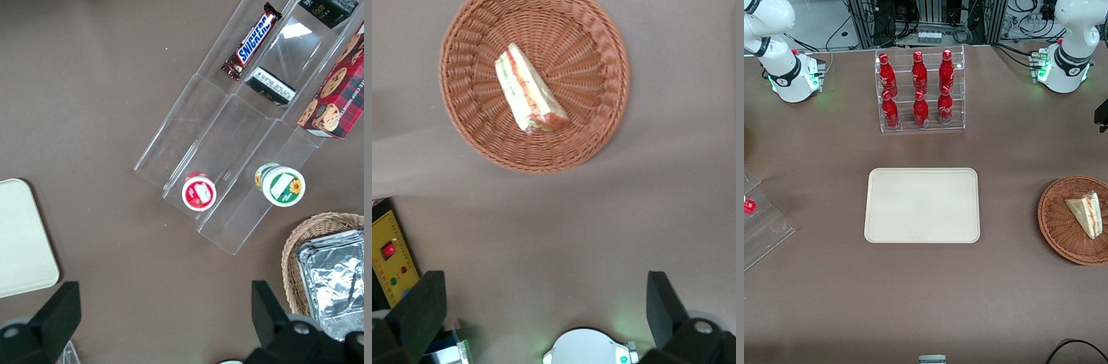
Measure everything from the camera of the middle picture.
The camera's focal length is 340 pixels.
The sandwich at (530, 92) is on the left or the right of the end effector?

Should be left.

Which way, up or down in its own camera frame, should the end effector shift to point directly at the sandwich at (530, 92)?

Camera frame says up.

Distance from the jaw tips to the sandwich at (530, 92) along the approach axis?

Still 349 millimetres.

